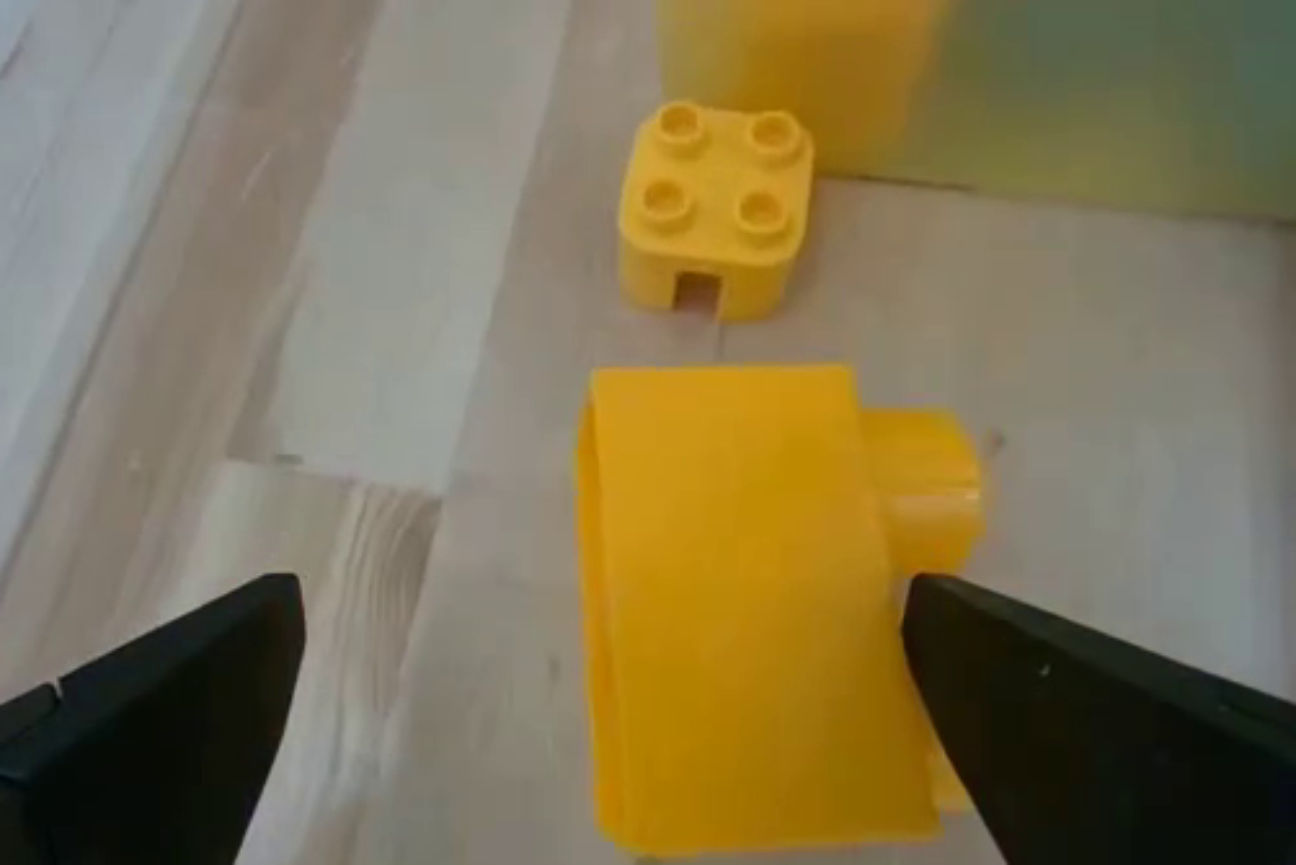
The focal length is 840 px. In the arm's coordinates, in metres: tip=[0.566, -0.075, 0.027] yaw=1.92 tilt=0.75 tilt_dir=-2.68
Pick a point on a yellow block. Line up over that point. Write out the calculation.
Yellow block: at (752, 608)
Where the gripper would land: (614, 621)
Offset right in the picture: about 0.017 m
Offset up in the picture: about 0.001 m
Picture right, in the arm's axes = (cos(yaw), sin(yaw)) = (cos(1.92), sin(1.92)) = (-0.342, 0.940)
Picture up, in the arm's axes = (-sin(yaw), cos(yaw)) = (-0.940, -0.342)
Move = offset right * picture right + offset up * picture up = 0.017 * (-0.342, 0.940) + 0.001 * (-0.940, -0.342) = (-0.007, 0.016) m
Goal = tip + move = (0.566, -0.075) + (-0.007, 0.016) = (0.559, -0.059) m
Length of the move = sqrt((-0.007)^2 + 0.016^2) = 0.017 m
Lined up before the move (within 0.02 m)? 0.017 < 0.02, so yes
